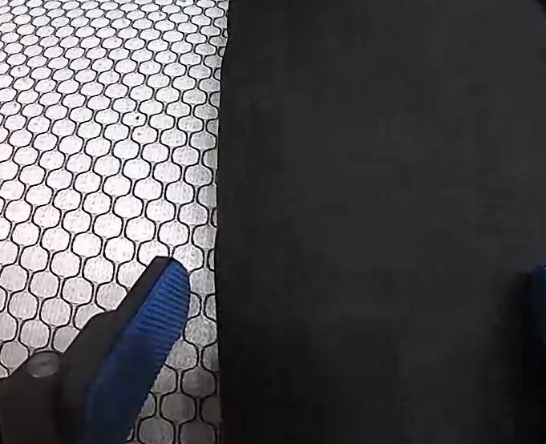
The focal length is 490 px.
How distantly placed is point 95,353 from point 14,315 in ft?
0.23

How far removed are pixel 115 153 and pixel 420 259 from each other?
4.40 inches

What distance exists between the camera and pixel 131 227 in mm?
157

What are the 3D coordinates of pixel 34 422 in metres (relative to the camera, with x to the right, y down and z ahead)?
(-0.039, 0.033, 0.068)

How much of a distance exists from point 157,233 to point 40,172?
5.1 cm

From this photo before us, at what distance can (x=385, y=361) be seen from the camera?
0.356 ft

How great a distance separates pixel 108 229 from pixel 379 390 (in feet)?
0.32

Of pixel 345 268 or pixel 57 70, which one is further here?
pixel 57 70

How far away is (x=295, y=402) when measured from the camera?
0.11 m

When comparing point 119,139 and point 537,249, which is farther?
point 119,139

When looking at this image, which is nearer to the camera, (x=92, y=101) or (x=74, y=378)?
(x=74, y=378)

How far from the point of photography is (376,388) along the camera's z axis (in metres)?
0.11

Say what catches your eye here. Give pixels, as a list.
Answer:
- soft folded pants (414, 187)

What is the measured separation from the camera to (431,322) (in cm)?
11.3

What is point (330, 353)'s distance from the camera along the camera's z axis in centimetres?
11.0

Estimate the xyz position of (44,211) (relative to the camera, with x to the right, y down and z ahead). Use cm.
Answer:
(-7.8, -0.1, 15.5)

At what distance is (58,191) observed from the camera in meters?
0.16

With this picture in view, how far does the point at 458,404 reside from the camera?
0.342 ft
